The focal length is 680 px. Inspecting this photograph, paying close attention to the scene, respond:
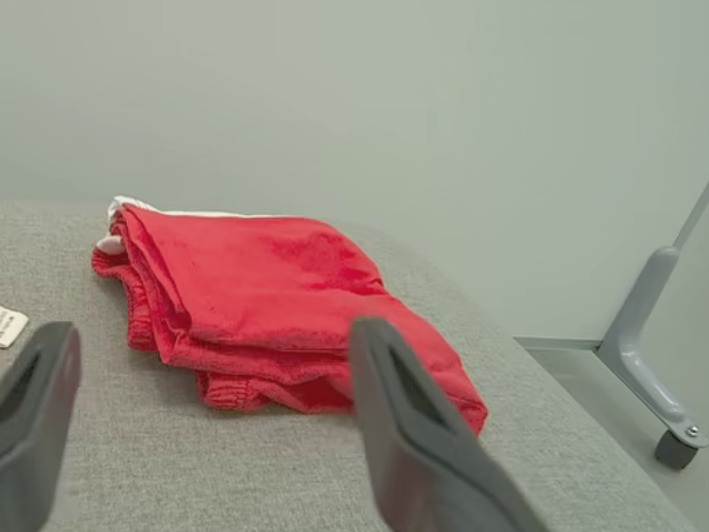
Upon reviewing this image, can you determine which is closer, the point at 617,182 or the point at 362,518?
the point at 362,518

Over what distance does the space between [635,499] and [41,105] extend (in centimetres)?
61.0

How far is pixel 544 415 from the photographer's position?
1.250 ft

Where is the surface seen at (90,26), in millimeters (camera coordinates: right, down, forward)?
(-258, -239, 640)

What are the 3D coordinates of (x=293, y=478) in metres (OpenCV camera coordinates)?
(-0.024, 0.085, 0.270)

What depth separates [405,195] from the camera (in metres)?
0.881

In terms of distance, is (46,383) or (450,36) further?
(450,36)

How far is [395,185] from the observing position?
86.9cm

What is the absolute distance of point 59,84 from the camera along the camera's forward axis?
655mm

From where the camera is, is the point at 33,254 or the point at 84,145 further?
the point at 84,145

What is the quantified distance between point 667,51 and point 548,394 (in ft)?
2.133

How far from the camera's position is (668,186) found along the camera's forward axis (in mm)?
1026

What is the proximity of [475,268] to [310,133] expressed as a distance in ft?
1.059

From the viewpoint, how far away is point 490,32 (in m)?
0.810

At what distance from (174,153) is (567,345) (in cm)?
68.9

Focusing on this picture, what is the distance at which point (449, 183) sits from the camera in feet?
2.937

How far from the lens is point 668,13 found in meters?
0.881
